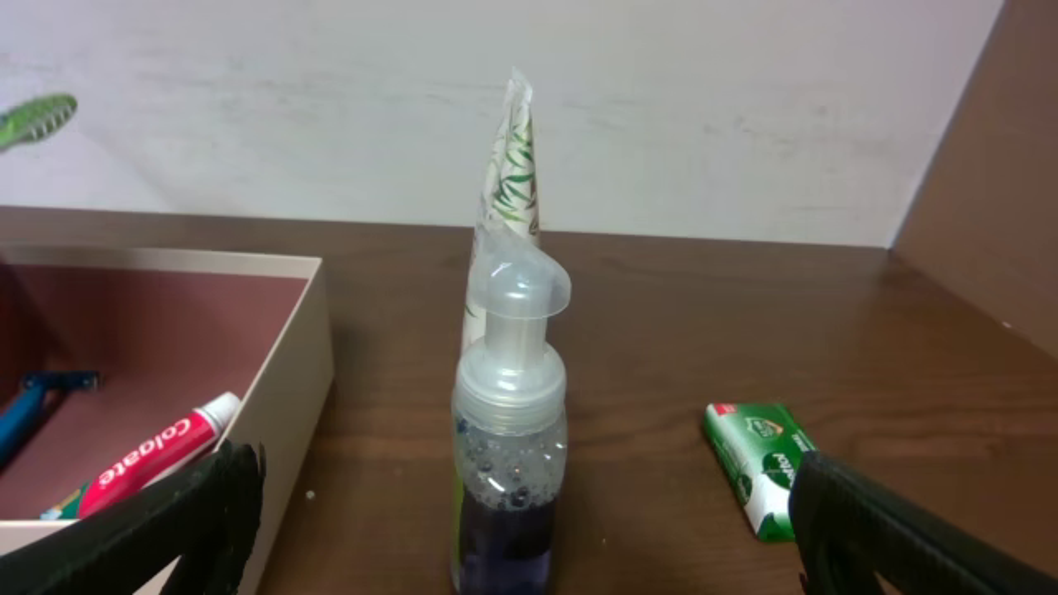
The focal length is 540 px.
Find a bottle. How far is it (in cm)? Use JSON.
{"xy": [508, 395], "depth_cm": 18.4}
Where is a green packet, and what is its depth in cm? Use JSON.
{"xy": [757, 438], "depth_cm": 31.7}
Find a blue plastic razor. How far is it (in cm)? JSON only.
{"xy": [27, 420], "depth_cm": 29.4}
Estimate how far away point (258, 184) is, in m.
0.569
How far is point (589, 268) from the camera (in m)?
0.551
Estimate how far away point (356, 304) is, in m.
0.457
